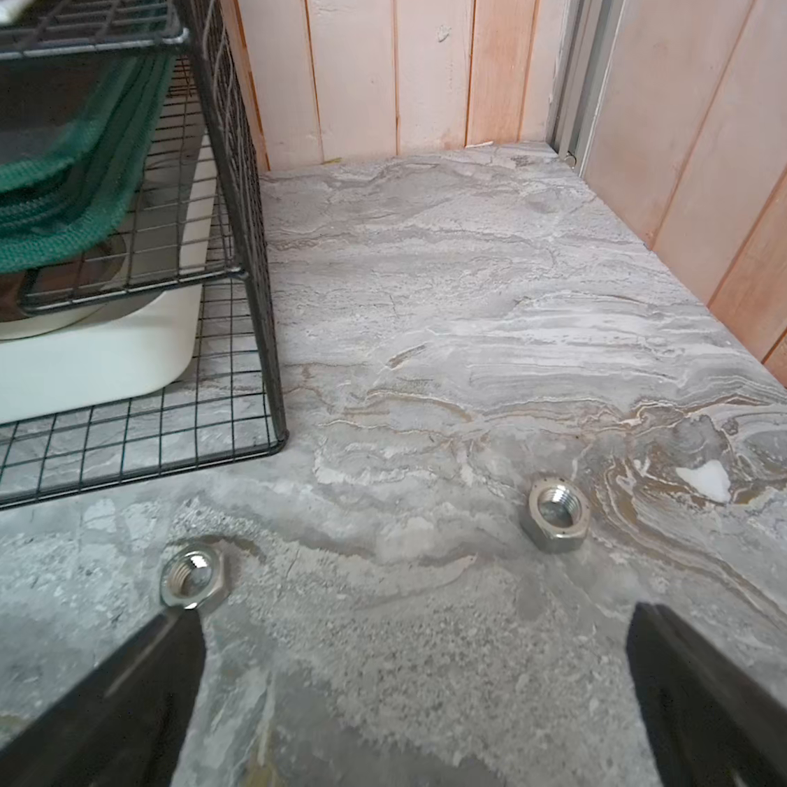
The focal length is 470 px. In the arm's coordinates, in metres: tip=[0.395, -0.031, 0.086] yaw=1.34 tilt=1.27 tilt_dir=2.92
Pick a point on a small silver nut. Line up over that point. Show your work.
Small silver nut: at (555, 520)
Where the gripper would land: (426, 721)
Offset right in the image: about 0.051 m
Offset up in the image: about 0.062 m
Image right, in the arm's axes = (cos(yaw), sin(yaw)) = (cos(1.34), sin(1.34)) = (0.229, 0.973)
Image up, in the arm's axes = (-sin(yaw), cos(yaw)) = (-0.973, 0.229)
Move = offset right * image right + offset up * image up = 0.051 * (0.229, 0.973) + 0.062 * (-0.973, 0.229) = (-0.049, 0.064) m
New position = tip + move = (0.395, -0.031) + (-0.049, 0.064) = (0.346, 0.033) m
Distance to move = sqrt((-0.049)^2 + 0.064^2) = 0.081 m
Lined up already (within 0.02 m)? 0.081 >= 0.02, so no
